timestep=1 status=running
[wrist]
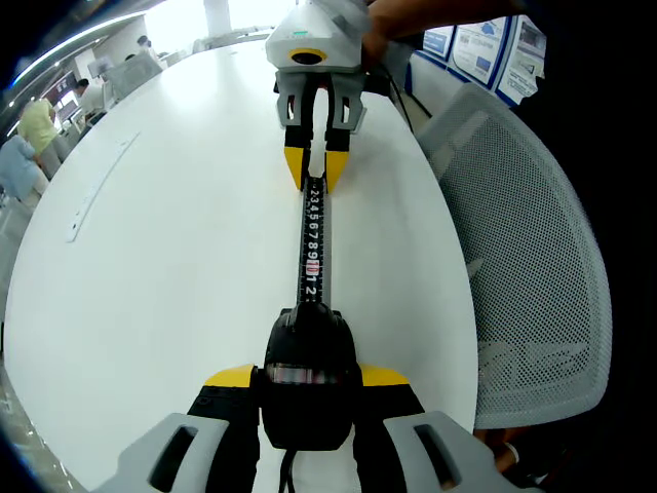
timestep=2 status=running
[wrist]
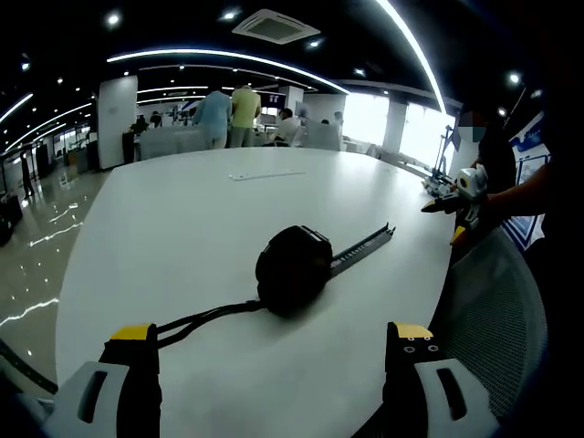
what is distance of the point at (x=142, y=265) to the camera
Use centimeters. 22.3 cm
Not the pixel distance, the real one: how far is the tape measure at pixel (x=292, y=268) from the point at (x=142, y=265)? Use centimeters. 21.9 cm
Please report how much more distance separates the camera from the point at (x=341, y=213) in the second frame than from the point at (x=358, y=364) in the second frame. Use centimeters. 26.6 cm
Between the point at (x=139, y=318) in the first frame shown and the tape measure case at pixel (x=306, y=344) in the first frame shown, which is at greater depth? the point at (x=139, y=318) in the first frame shown
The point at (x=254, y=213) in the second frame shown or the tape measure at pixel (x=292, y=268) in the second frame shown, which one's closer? the tape measure at pixel (x=292, y=268) in the second frame shown
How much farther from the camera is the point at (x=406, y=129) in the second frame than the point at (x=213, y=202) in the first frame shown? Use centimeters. 373.2 cm
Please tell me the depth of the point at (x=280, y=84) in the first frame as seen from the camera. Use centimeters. 16.3 cm
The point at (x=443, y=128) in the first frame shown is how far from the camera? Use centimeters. 27.5 cm
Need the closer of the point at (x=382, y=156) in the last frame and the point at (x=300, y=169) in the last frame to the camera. the point at (x=300, y=169) in the last frame
